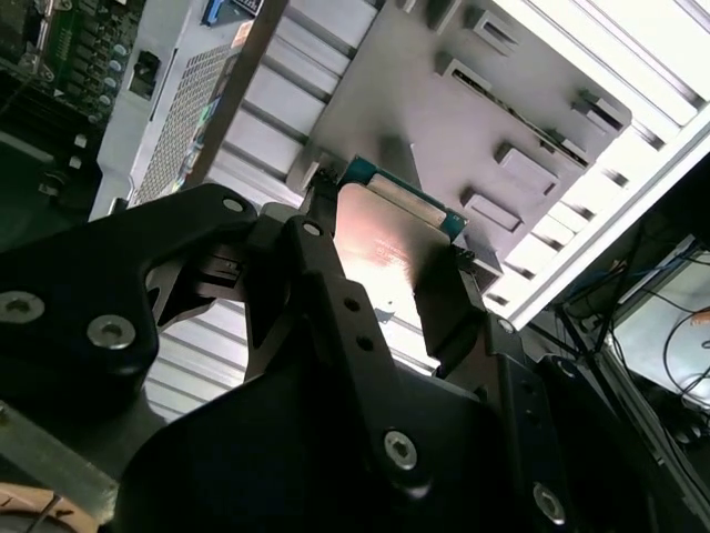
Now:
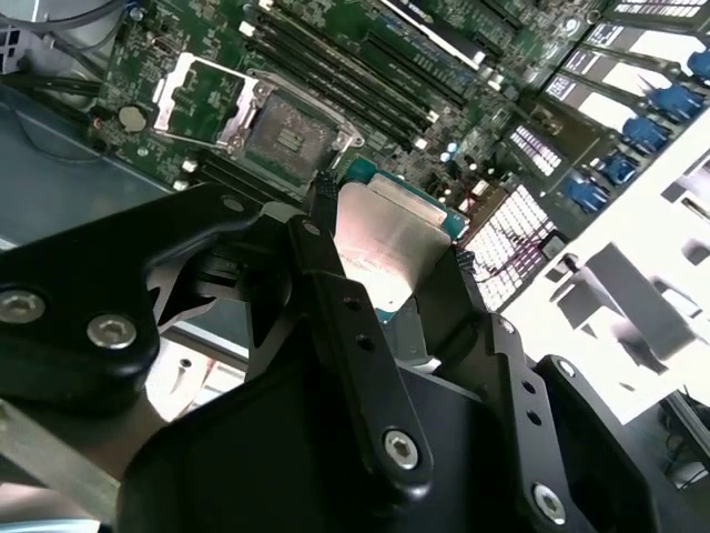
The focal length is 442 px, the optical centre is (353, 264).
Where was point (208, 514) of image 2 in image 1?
on the gripper
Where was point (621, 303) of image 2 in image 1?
hidden
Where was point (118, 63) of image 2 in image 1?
out of view
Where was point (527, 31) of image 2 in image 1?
out of view
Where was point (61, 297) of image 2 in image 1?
on the gripper
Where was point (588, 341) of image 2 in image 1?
hidden
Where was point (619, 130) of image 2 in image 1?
out of view
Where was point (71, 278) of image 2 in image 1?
on the gripper
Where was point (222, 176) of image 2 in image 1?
out of view
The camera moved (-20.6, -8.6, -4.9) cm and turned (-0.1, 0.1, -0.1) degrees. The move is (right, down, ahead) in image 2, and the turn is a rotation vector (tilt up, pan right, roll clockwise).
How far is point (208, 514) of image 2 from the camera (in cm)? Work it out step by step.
In image 1: it moves with the camera, so can't triangulate
Depth by eye ≈ 5.1 cm
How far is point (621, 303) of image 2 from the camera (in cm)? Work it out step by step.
In image 1: hidden, so can't triangulate
Depth by eye ≈ 37.1 cm
